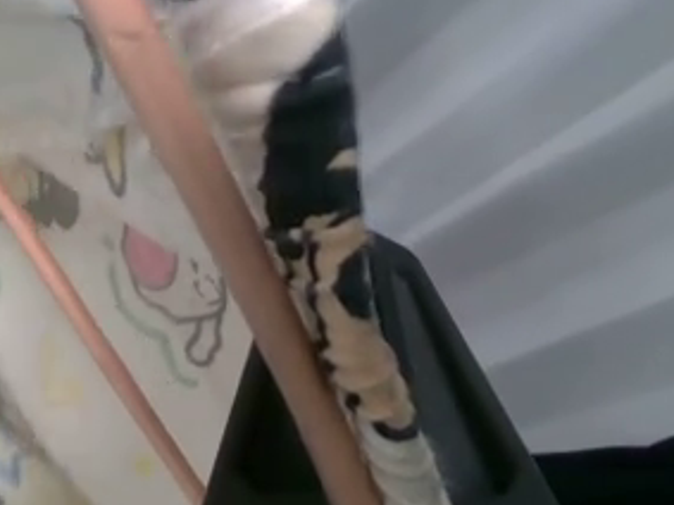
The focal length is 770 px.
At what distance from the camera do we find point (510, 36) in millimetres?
1341

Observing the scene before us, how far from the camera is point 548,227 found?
1348 mm

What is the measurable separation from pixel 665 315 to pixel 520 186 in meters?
0.307

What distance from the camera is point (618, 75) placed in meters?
1.211

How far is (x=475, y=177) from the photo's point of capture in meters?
1.452

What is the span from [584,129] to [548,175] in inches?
3.58

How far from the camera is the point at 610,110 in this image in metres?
1.219

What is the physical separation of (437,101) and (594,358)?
543mm

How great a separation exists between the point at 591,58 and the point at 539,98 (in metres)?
0.114

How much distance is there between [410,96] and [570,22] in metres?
0.347

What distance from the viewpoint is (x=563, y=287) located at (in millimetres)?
1363

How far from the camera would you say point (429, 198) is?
1523mm

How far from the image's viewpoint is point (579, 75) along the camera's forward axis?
126.3 cm

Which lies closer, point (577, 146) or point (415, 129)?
point (577, 146)

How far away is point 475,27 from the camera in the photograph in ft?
4.537

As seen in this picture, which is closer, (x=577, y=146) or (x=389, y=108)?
(x=577, y=146)

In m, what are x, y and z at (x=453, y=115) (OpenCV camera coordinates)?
(0.213, -0.252, 1.461)

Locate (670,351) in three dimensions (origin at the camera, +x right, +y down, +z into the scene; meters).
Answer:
(0.519, 0.156, 1.245)

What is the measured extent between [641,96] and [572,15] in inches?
6.88

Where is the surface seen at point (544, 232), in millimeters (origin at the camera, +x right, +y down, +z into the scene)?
(352, -34, 1359)
